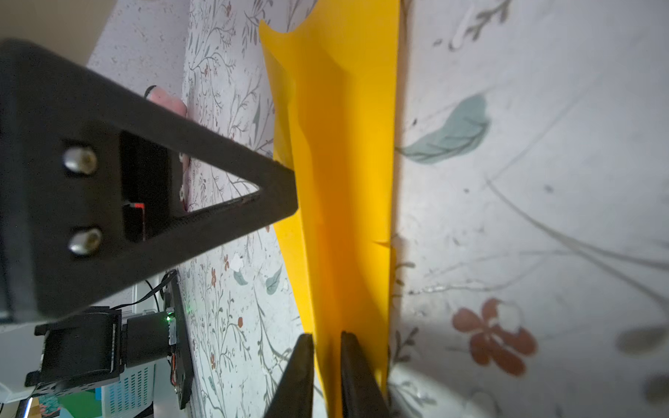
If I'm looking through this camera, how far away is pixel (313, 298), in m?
0.102 metres.

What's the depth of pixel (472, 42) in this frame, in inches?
2.6 inches.

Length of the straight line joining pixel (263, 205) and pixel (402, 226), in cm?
4.9 centimetres.

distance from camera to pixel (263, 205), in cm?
8.9 centimetres.

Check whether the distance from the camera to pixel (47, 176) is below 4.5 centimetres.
No.

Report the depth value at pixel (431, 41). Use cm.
7.6 centimetres.

